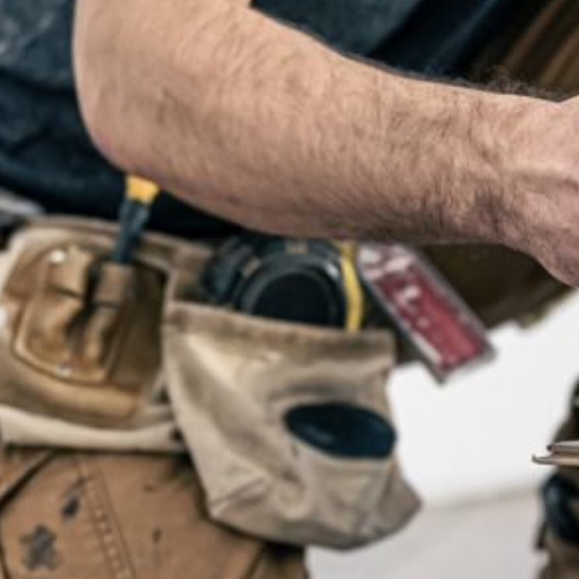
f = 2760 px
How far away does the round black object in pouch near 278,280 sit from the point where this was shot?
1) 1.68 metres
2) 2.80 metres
1) 1.68 metres
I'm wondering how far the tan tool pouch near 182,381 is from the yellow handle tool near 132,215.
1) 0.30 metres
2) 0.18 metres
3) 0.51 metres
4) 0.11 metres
4) 0.11 metres
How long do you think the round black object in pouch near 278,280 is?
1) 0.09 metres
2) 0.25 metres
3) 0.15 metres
1) 0.09 metres
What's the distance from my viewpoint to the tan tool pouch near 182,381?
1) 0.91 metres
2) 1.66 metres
2) 1.66 metres
